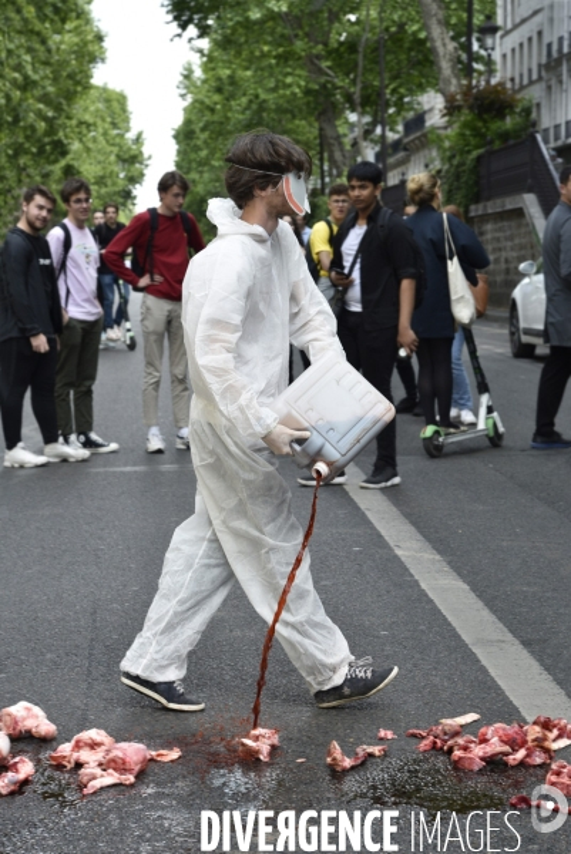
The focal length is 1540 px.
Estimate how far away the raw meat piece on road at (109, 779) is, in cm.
414.8
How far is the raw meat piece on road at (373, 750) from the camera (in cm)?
435.2
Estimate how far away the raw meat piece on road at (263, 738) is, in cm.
444.1
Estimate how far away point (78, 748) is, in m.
4.34
